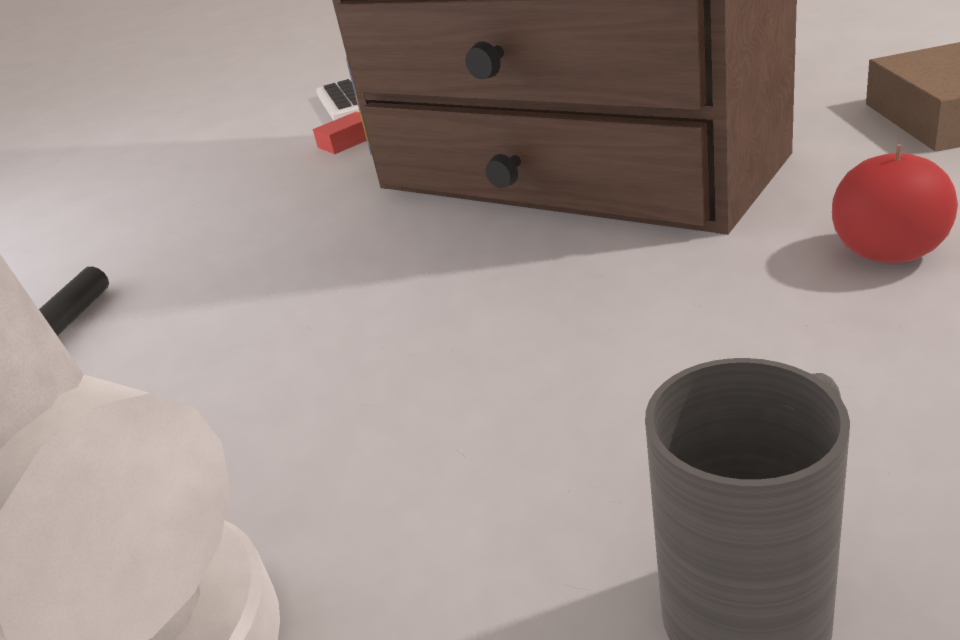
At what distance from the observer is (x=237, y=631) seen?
35.9cm

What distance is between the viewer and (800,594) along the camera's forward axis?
1.005 feet

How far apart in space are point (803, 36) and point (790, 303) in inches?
22.70

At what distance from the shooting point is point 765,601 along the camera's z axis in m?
0.305

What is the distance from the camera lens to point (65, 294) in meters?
0.691

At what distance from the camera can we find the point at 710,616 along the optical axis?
0.320 meters

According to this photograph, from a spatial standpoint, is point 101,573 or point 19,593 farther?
point 101,573

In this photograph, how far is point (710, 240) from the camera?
0.632 meters

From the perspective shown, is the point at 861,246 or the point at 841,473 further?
the point at 861,246

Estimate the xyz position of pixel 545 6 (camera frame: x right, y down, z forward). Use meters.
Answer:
(0.047, -0.226, 0.605)

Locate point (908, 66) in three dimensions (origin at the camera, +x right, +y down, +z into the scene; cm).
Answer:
(37.6, -22.3, 73.8)

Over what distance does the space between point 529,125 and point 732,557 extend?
446 millimetres

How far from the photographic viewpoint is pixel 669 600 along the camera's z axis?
34.1 cm

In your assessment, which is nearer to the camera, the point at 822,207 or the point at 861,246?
the point at 861,246

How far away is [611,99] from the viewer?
615 millimetres

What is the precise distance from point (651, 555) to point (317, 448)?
212 millimetres

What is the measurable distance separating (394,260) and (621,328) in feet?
0.725

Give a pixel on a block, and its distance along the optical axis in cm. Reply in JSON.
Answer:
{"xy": [340, 133], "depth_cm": 92.5}
